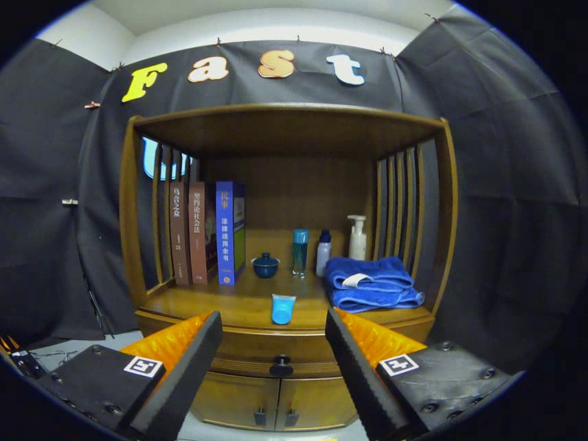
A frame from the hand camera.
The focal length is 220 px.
What's the depth to the countertop at (214, 304)? Use millimeters. 378 mm
What's the depth to the small dark blue lidded cup at (264, 265)? Use millimeters. 526 mm
What's the depth to the folded blue towel at (371, 282)? Use millimeters. 382 mm
What's the depth to the spot at pixel (447, 189)? Use millimeters. 311 mm
What's the depth to the spot at pixel (227, 325)? Use millimeters. 313 mm
